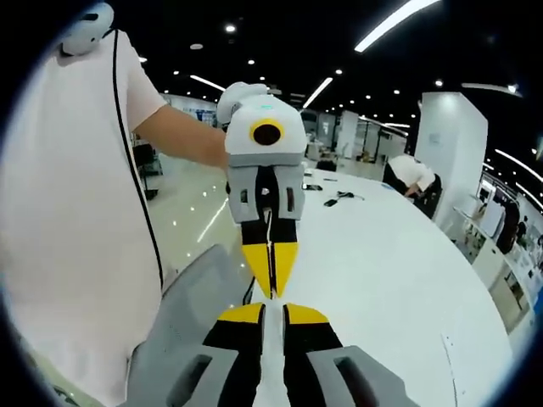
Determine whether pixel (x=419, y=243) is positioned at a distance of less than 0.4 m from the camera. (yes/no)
No.
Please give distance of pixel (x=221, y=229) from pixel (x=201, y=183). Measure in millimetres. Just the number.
1945
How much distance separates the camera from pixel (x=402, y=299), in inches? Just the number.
15.8
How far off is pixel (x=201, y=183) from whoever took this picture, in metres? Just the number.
3.826
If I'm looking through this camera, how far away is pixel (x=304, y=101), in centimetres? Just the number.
555.7
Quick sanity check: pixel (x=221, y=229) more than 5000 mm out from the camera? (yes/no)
No.
